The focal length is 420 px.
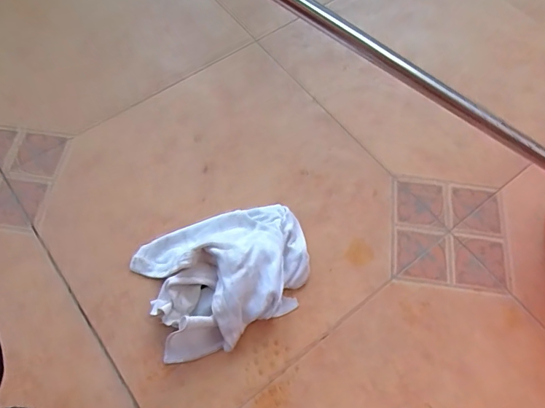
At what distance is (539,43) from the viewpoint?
81.3 centimetres

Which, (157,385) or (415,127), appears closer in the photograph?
(157,385)

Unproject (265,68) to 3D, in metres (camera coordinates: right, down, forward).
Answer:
(-0.013, -0.254, 0.785)

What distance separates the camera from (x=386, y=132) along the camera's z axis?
0.72m

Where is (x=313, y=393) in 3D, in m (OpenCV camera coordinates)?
(0.054, 0.246, 0.547)

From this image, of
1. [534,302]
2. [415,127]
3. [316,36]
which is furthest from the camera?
[316,36]

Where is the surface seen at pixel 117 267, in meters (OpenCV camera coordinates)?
(-0.222, 0.090, 0.603)

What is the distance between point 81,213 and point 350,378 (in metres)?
0.46

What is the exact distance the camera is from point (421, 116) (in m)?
0.73

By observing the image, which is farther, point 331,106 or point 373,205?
point 331,106

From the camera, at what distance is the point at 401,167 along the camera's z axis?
68.8 centimetres

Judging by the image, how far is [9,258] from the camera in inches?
24.53

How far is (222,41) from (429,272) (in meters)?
0.55

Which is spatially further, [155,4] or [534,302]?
[155,4]

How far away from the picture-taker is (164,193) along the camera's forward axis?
65.8 centimetres

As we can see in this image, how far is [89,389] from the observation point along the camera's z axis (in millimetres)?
543

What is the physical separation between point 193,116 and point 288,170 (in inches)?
7.85

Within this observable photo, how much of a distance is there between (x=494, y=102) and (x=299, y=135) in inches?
14.41

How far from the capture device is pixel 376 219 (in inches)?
25.67

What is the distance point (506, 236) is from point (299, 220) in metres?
0.32

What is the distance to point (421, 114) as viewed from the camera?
0.74 meters

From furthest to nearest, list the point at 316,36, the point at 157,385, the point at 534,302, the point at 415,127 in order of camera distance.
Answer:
the point at 316,36 → the point at 415,127 → the point at 534,302 → the point at 157,385

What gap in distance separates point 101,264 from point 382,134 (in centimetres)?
49.0
